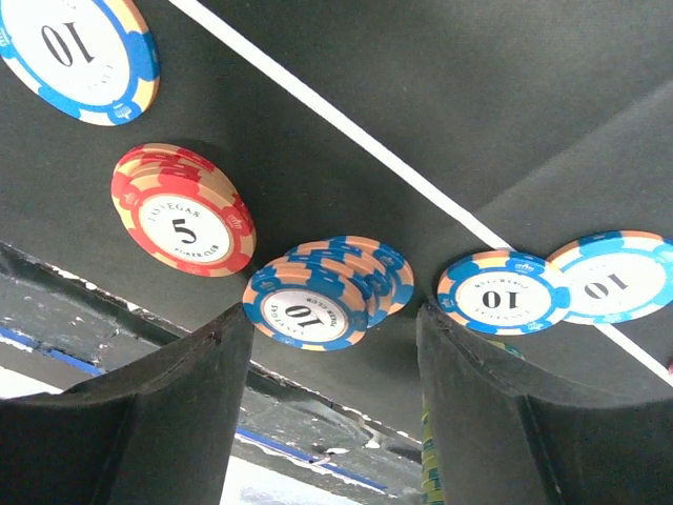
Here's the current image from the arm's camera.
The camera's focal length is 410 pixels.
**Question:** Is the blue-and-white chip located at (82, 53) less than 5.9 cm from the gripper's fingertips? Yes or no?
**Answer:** No.

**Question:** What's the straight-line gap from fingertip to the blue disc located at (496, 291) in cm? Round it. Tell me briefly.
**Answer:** The gap is 6 cm.

